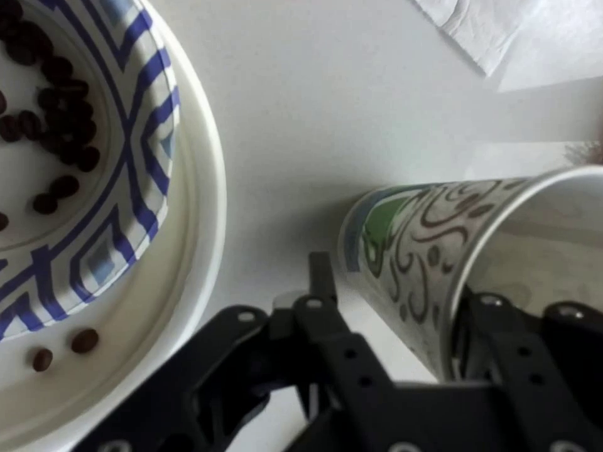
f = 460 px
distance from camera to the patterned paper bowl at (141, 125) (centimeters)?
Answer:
around 16.4 cm
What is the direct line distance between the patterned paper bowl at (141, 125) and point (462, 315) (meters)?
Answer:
around 0.124 m
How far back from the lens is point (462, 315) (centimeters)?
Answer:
around 13.4 cm
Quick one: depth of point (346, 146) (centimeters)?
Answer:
around 22.7 cm
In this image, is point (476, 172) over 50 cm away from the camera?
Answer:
no
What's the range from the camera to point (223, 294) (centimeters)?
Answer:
around 21.9 cm
